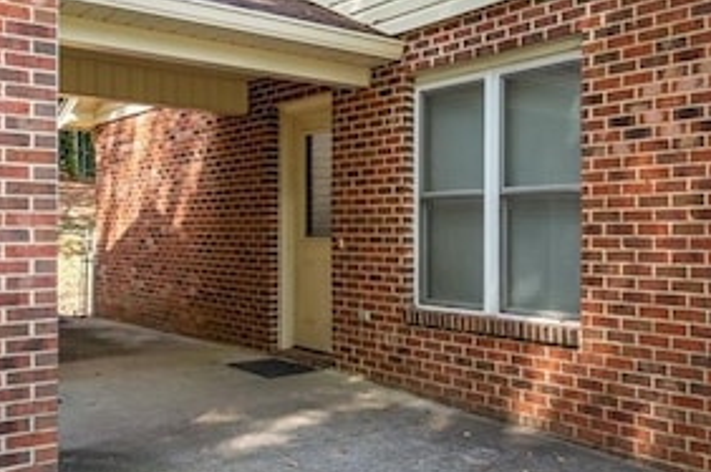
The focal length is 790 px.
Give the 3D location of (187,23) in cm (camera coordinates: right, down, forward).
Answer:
(-104, -137, 549)

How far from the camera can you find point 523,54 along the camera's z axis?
16.2ft

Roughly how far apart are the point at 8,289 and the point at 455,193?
283 centimetres

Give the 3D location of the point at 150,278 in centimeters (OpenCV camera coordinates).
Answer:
(-239, 52, 1034)

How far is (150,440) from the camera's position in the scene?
474 centimetres

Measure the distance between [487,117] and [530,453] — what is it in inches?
86.6

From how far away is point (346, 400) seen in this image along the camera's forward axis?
5.67m

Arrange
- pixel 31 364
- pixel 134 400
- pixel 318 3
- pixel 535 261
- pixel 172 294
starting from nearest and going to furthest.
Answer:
pixel 31 364
pixel 535 261
pixel 134 400
pixel 318 3
pixel 172 294

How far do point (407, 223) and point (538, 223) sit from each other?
49.5 inches

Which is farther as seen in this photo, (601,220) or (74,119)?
(74,119)

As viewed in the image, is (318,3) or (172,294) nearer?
(318,3)

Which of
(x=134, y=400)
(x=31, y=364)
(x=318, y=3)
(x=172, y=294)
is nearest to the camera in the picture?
(x=31, y=364)

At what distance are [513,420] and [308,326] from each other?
327 cm

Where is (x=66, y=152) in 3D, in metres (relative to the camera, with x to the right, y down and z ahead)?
(-6.28, -1.87, 19.63)

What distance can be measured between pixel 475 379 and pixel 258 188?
3.69 metres

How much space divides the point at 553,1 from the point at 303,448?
2949 millimetres

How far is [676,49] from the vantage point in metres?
3.84

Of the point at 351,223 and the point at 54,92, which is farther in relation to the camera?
the point at 351,223

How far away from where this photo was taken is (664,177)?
12.8ft

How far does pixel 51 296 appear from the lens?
3797 mm

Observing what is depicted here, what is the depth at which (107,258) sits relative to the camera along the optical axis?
1162cm

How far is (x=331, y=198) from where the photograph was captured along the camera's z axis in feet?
22.9

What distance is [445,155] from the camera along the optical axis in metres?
5.66
